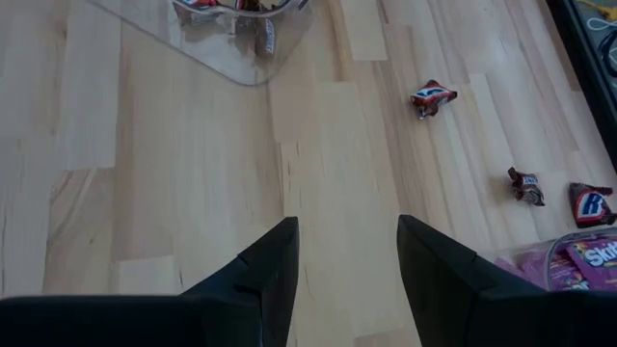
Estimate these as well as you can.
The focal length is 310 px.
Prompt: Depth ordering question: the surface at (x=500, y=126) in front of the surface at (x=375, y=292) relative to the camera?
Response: No.

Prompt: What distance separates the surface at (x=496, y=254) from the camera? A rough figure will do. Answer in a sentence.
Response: In this image, the depth of the surface at (x=496, y=254) is roughly 12 inches.

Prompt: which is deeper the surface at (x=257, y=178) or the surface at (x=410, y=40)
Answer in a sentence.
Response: Of the surface at (x=257, y=178) and the surface at (x=410, y=40), the more remote from the camera is the surface at (x=410, y=40).

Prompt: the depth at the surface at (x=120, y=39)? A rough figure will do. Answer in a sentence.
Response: The estimated depth of the surface at (x=120, y=39) from the camera is 12 inches.

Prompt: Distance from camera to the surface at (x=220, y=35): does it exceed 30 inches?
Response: No.

